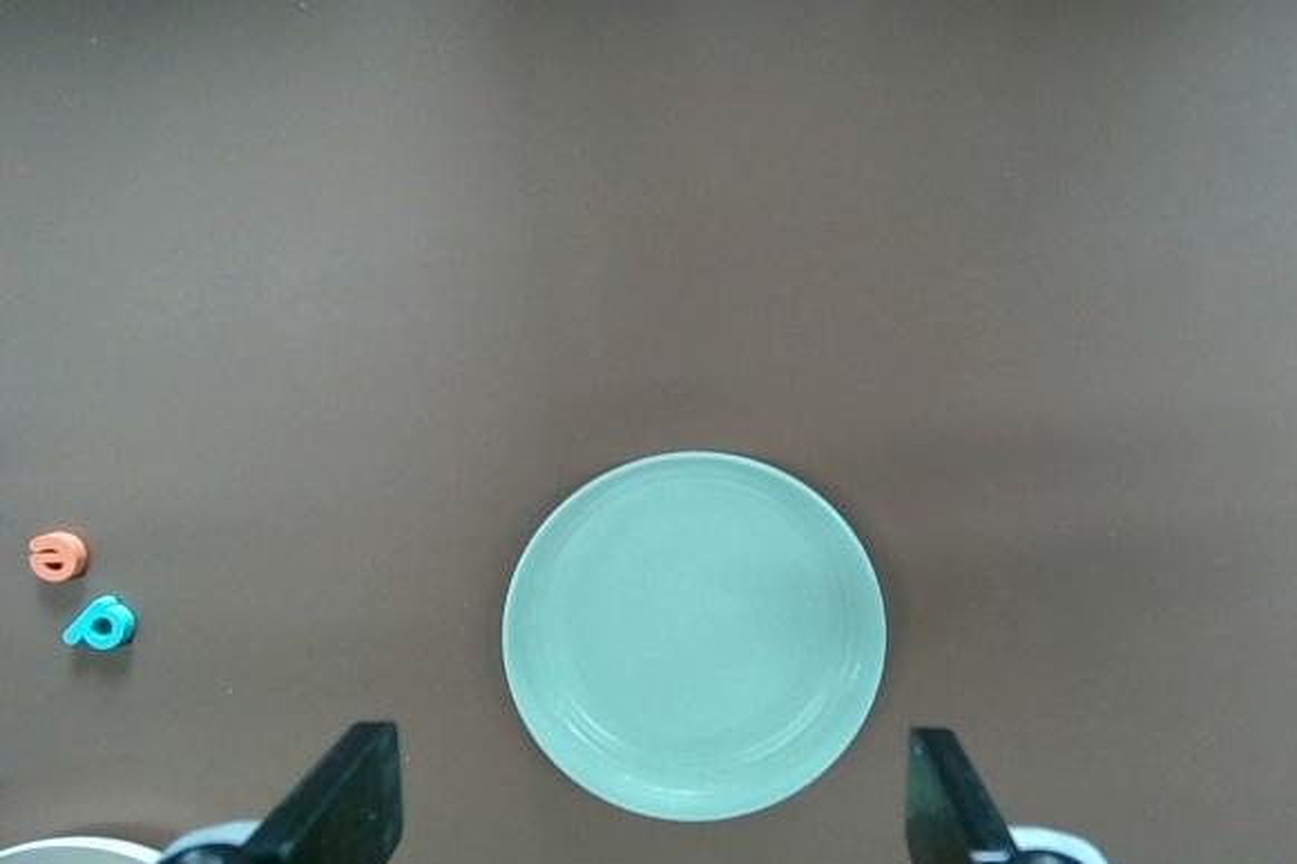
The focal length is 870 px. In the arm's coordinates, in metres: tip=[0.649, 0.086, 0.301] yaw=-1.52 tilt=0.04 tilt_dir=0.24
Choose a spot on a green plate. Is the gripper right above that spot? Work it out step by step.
Green plate: pixel (697, 635)
Going straight down, the gripper lands at: (698, 500)
Gap right in the picture ≈ -0.002 m
Gap up in the picture ≈ -0.075 m
Picture right, in the arm's axes = (cos(yaw), sin(yaw)) = (cos(-1.52), sin(-1.52)) = (0.051, -0.999)
Picture up, in the arm's axes = (-sin(yaw), cos(yaw)) = (0.999, 0.051)
Move = gap right × picture right + gap up × picture up = -0.002 × (0.051, -0.999) + (-0.075) × (0.999, 0.051) = (-0.075, -0.002) m
Goal = tip + move = (0.649, 0.086) + (-0.075, -0.002) = (0.574, 0.084) m
Length of the move = √((-0.075)² + (-0.002)²) = 0.075 m
Lined up (within 0.02 m)? 0.075 ≥ 0.02, so no
